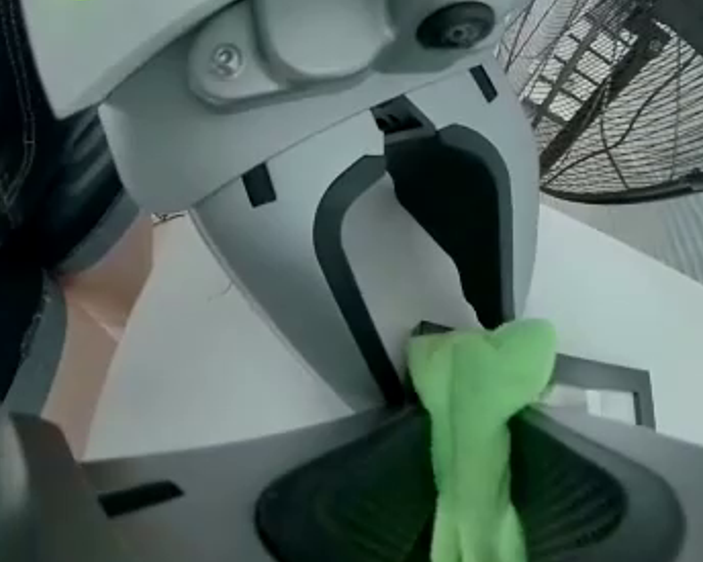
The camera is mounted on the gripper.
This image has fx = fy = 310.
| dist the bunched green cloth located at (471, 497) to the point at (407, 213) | 137 mm |
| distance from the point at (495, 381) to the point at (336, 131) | 87 mm |
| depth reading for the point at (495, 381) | 74 mm |
